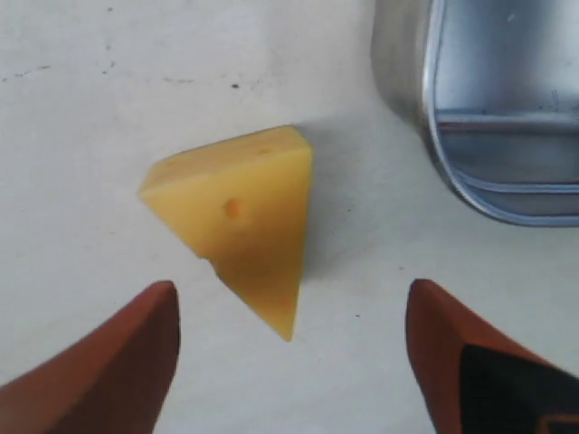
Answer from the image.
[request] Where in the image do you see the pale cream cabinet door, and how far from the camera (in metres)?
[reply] There isn't a pale cream cabinet door in this view.
[request] Give a pixel on the cheese, and its distance along the optical axis in metres.
[reply] (x=240, y=212), 0.128 m
